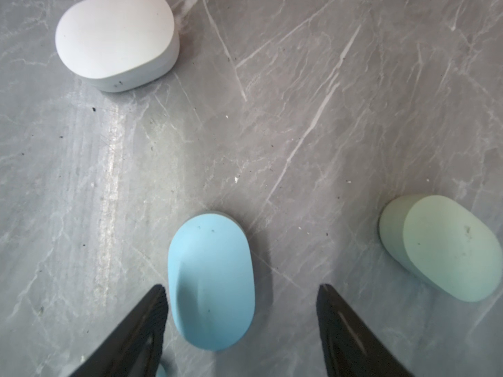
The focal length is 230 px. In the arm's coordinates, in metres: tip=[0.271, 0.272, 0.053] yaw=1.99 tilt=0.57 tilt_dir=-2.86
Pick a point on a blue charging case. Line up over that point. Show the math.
Blue charging case: at (209, 264)
Spot straight below the gripper: (236, 278)
Error right in the picture: about -0.012 m
Error up in the picture: about 0.007 m
Picture right, in the arm's axes = (cos(yaw), sin(yaw)) = (cos(1.99), sin(1.99)) = (-0.407, 0.913)
Picture up, in the arm's axes = (-sin(yaw), cos(yaw)) = (-0.913, -0.407)
Move = error right * picture right + error up * picture up = -0.012 * (-0.407, 0.913) + 0.007 * (-0.913, -0.407) = (-0.002, -0.014) m
New position = tip + move = (0.271, 0.272) + (-0.002, -0.014) = (0.269, 0.258) m
Length of the move = sqrt((-0.002)^2 + (-0.014)^2) = 0.014 m
Lined up before moving (within 0.02 m)? 0.014 < 0.02, so yes
